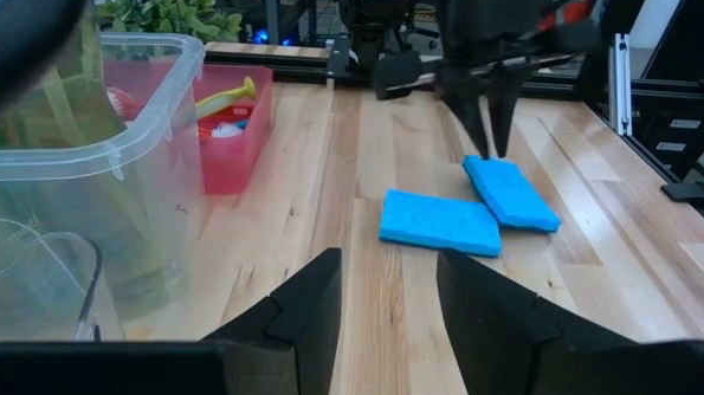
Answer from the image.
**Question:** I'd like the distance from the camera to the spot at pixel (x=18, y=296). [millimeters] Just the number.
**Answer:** 223

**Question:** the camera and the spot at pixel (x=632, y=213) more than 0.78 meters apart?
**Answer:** Nope.

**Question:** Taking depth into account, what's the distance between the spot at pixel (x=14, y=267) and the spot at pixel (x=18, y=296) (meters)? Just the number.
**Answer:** 0.027

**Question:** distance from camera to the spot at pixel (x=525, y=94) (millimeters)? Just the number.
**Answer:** 612

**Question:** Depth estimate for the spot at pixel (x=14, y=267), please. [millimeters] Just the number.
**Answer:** 209

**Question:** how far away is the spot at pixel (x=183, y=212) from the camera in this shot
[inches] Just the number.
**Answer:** 11.5

